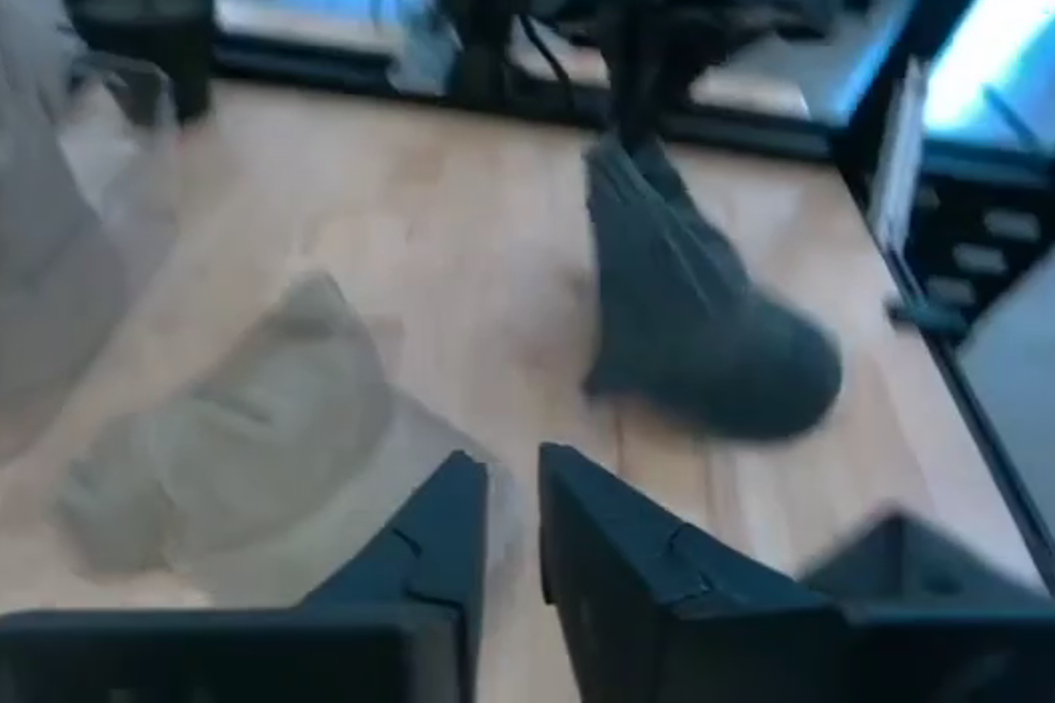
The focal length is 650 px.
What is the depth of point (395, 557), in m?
0.068
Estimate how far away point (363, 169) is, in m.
0.556
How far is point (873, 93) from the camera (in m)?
0.574
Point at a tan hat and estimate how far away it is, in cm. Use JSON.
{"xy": [237, 485], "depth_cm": 28.9}
